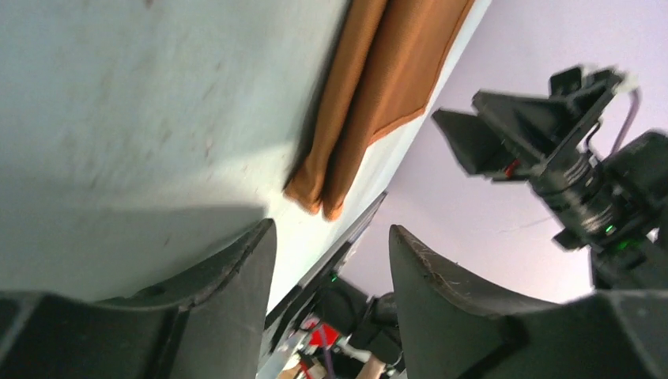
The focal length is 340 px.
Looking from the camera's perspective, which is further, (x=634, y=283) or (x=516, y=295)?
(x=634, y=283)

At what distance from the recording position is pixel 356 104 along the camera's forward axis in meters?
0.128

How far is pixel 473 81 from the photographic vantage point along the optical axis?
594 millimetres

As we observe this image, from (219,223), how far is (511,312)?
0.092 metres

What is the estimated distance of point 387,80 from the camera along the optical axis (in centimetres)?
12.3

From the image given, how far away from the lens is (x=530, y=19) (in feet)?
1.789

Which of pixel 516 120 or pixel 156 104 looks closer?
pixel 156 104

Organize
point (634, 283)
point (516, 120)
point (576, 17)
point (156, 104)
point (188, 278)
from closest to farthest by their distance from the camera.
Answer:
point (156, 104)
point (188, 278)
point (516, 120)
point (634, 283)
point (576, 17)

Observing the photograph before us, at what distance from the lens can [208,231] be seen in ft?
0.358

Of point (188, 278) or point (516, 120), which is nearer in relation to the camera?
point (188, 278)

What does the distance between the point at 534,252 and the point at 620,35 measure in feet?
1.248

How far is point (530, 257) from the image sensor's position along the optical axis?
2.114ft

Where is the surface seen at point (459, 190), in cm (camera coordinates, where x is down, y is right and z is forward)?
(0.2, 24.6, 66.2)

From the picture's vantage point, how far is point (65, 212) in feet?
0.190

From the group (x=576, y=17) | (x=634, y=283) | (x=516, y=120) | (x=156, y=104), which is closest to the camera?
(x=156, y=104)

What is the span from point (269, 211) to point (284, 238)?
5.3 cm

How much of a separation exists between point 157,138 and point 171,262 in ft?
0.149

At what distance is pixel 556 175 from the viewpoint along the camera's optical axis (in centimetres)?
30.7

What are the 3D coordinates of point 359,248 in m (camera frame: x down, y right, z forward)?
(0.133, 0.058, 0.772)

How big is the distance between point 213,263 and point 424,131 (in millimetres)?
612

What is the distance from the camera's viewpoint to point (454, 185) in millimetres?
664

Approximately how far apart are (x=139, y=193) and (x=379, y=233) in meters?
0.698

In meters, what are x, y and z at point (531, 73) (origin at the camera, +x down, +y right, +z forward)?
(-0.194, 0.332, 0.565)
